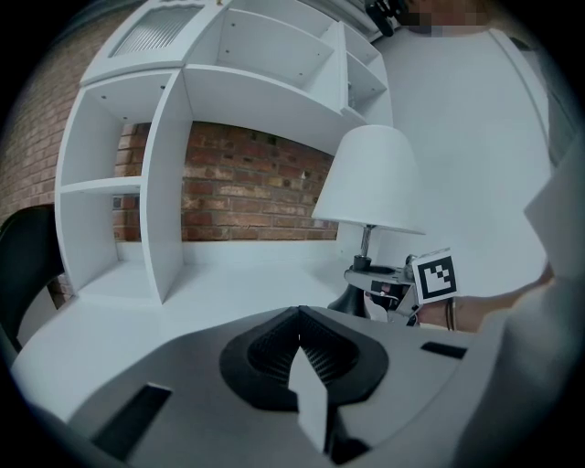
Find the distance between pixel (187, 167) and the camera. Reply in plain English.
The camera is separated from pixel (187, 167) by 399 millimetres.

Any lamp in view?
yep

